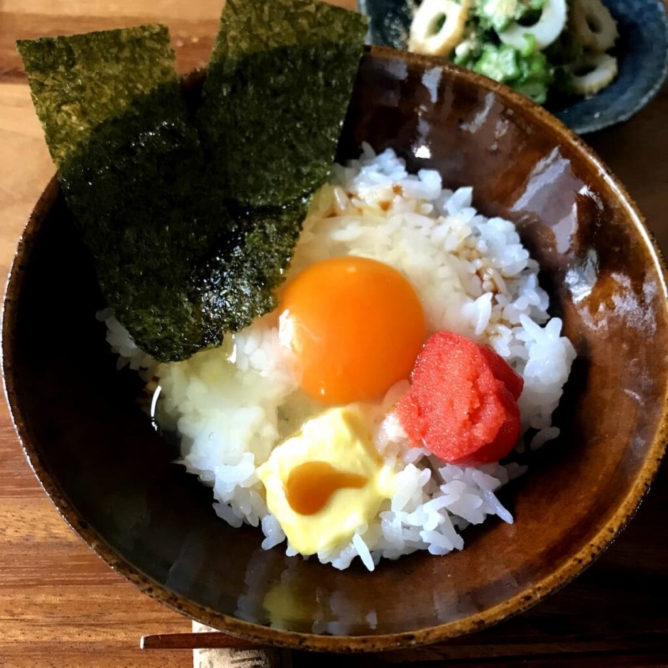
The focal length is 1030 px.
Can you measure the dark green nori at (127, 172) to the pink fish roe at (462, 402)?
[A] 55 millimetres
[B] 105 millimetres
B
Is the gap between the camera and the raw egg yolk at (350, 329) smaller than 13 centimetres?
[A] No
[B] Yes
A
